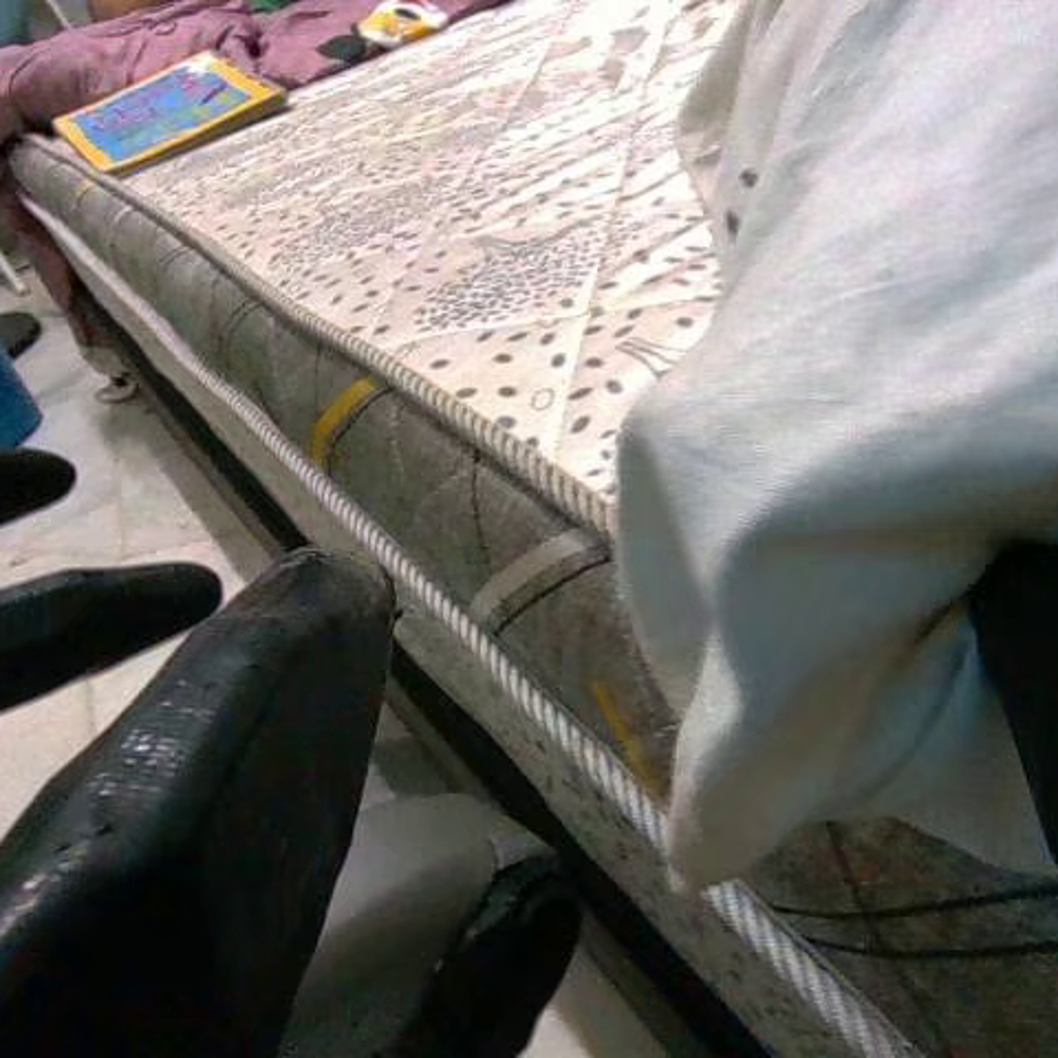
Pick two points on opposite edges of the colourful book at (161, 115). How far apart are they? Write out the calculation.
Real span ≈ 17.8 cm
Edges: (78, 151), (254, 76)
Span in pixels = sqrt((254 - 78)^2 + (151 - 76)^2) = 191 px
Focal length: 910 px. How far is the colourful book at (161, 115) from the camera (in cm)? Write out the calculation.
Distance = focal length * real span / span in pixels = 910 * 17.8 / 191 = 84.8 cm
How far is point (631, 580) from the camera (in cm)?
11.3
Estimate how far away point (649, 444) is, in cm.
9.7
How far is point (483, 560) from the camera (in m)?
0.275
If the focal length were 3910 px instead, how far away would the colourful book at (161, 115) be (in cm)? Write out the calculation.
Distance = focal length * real span / span in pixels = 3910 * 17.8 / 191 = 364.4 cm
